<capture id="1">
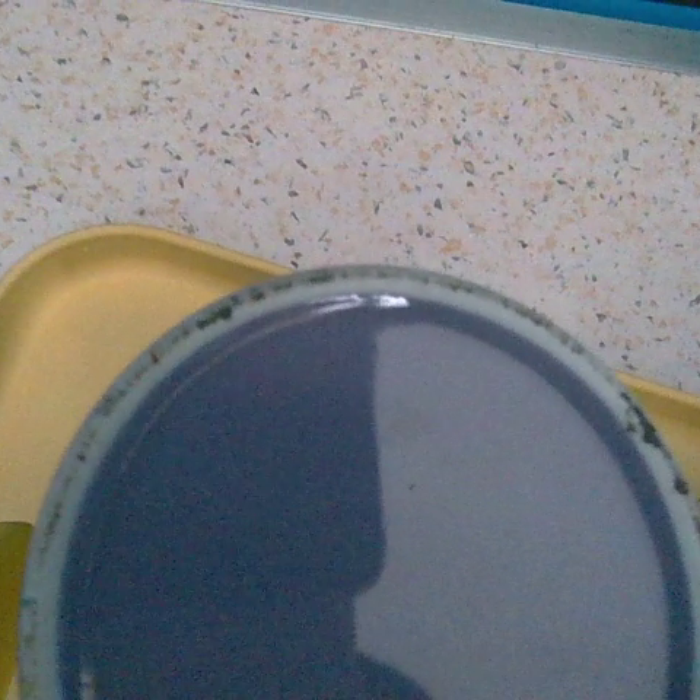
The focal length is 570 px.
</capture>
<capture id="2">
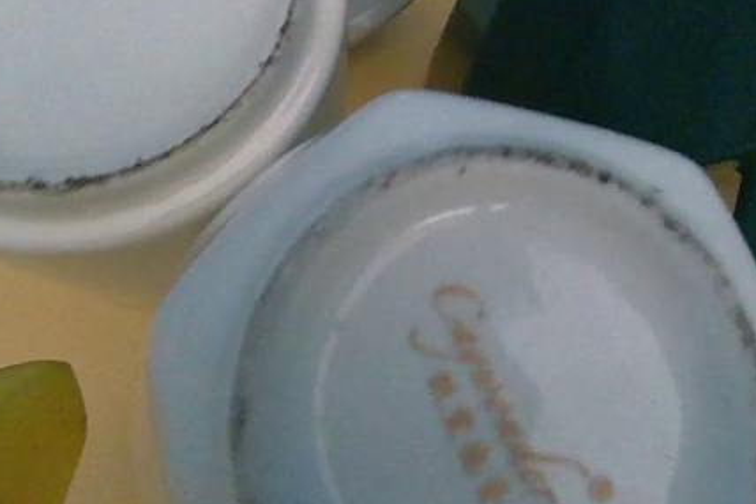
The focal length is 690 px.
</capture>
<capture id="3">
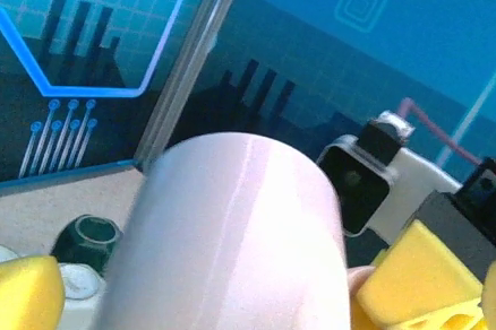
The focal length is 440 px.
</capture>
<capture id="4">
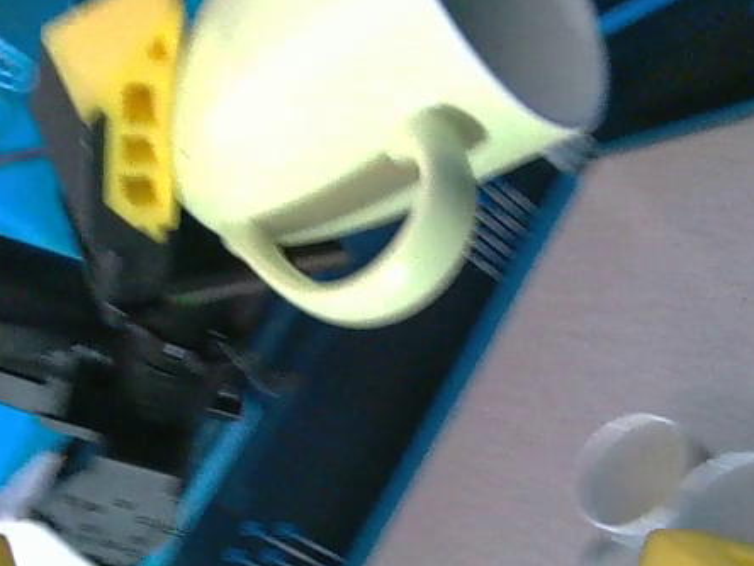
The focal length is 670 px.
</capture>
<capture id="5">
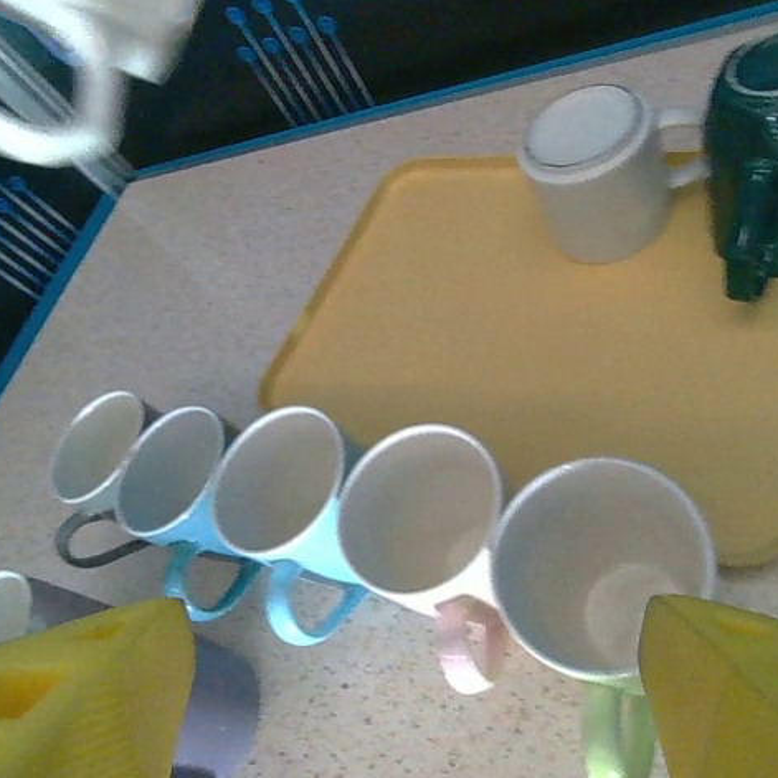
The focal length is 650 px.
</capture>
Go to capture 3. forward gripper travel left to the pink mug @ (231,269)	1cm
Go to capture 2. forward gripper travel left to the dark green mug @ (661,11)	2cm
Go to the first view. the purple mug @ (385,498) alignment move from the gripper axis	right: 1cm and up: 3cm
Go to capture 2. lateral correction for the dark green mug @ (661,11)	right: 3cm
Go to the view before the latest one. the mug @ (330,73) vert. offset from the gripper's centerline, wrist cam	up: 6cm
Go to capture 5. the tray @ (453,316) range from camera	47cm
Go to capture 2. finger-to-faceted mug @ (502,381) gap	4cm
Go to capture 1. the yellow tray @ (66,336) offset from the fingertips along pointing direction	6cm
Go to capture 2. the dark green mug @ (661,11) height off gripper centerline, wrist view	up: 5cm
